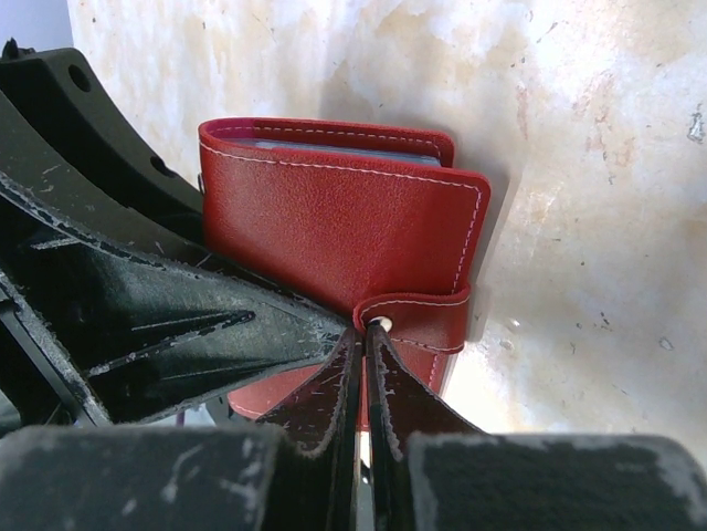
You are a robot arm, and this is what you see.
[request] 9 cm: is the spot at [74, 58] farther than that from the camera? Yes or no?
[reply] yes
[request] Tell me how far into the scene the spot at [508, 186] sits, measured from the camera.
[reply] It's roughly 12.5 cm from the lens.
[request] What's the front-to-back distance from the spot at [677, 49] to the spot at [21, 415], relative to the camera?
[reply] Looks like 4.5 cm.
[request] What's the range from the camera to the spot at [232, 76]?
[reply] Around 23.2 cm.
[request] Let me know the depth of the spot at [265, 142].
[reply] Estimated at 14.1 cm.
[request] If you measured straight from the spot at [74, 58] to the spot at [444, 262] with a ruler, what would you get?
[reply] Roughly 12.4 cm in a straight line.
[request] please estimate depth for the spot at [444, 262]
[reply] Its depth is about 13.7 cm.
